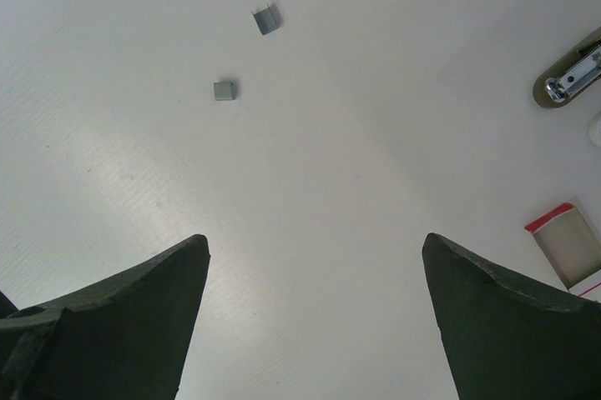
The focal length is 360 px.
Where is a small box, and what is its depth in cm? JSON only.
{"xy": [563, 233], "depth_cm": 27.5}
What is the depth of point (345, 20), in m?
0.259
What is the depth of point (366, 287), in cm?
29.2
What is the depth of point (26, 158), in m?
0.287
